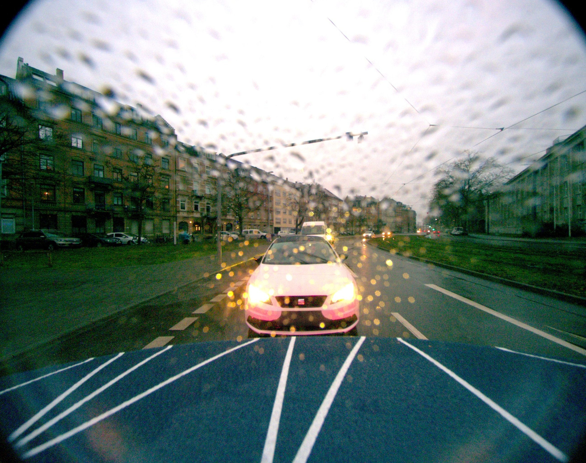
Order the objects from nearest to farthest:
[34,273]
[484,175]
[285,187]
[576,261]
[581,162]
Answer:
1. [34,273]
2. [576,261]
3. [581,162]
4. [484,175]
5. [285,187]

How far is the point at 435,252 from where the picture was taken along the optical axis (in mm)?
13368

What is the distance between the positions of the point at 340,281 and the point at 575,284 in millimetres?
7045

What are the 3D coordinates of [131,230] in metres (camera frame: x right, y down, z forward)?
(-24.47, -0.57, 31.05)

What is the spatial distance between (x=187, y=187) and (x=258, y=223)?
63.6 feet

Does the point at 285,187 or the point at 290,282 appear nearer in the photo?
the point at 290,282

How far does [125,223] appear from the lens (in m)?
30.2

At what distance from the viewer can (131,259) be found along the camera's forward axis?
11837 mm

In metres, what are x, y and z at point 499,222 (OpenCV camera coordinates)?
(57.81, -3.21, 58.01)

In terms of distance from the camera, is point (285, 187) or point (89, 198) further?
point (285, 187)

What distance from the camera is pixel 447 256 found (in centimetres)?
1116

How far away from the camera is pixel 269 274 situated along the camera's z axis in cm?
360

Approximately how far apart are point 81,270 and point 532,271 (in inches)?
682

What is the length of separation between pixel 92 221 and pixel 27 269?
2450cm

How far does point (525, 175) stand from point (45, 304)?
6264 cm

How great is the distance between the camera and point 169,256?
44.9 feet

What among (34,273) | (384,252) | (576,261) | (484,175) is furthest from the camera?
(484,175)

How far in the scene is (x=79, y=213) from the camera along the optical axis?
2624cm

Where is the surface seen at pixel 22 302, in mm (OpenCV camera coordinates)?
(-6453, 1636, 4880)

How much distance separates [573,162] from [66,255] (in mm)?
52473

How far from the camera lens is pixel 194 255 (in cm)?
1401

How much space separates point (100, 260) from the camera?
11.4 m
